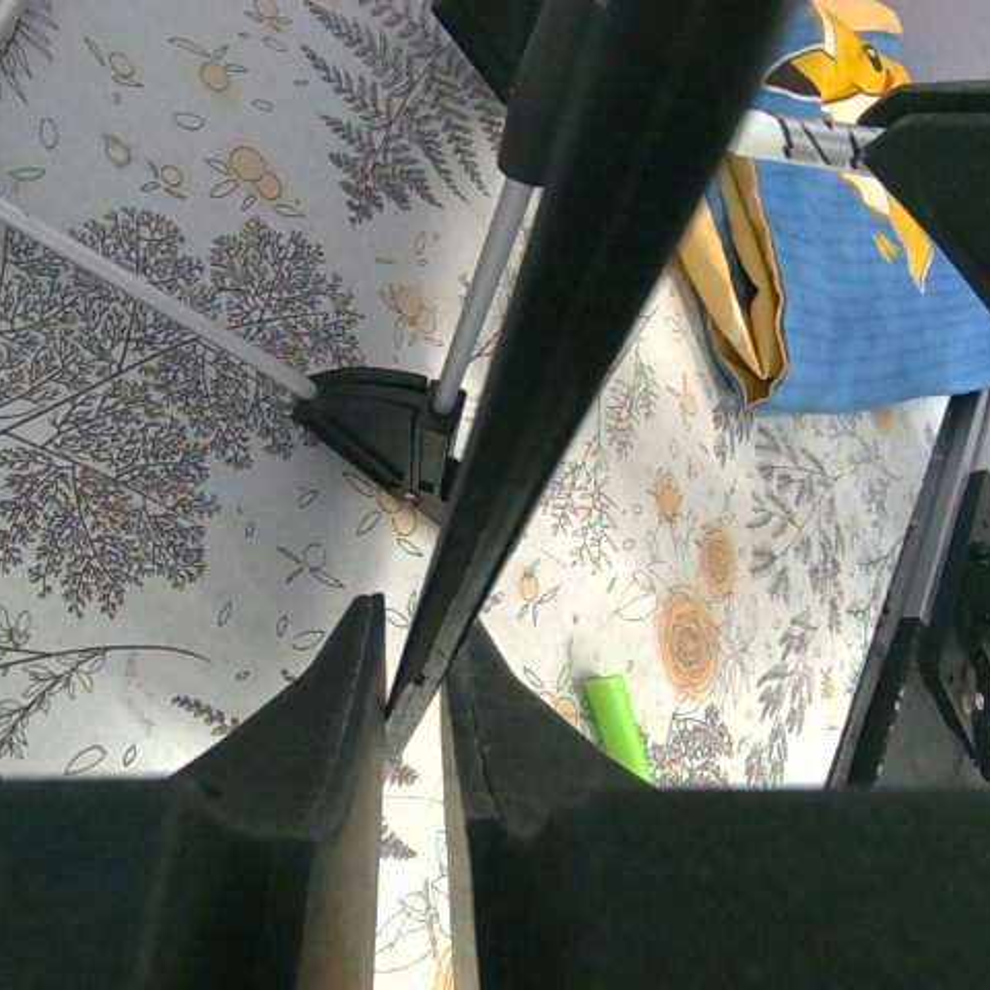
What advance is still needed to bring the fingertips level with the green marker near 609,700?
Roughly 5.1 centimetres ahead of the tips.

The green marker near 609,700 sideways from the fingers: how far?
5.9 centimetres to the right, approximately.

